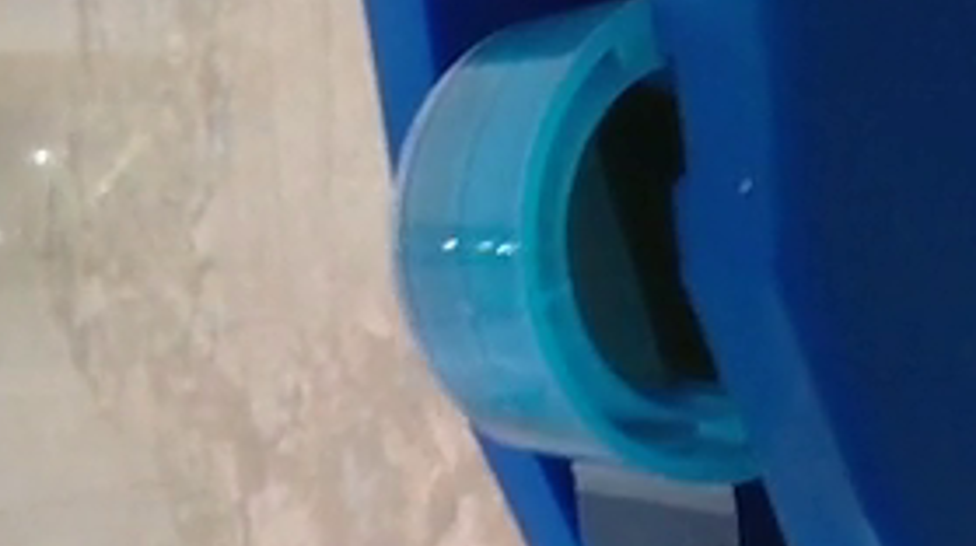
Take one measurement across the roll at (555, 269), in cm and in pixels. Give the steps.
Physical size: about 3.3 cm
Endpoints: (500, 32), (600, 462)
Size in the image = sqrt((600 - 500)^2 + (462 - 32)^2) = 441 px
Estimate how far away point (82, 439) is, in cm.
47.7
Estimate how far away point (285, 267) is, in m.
0.32
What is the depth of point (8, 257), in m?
0.51
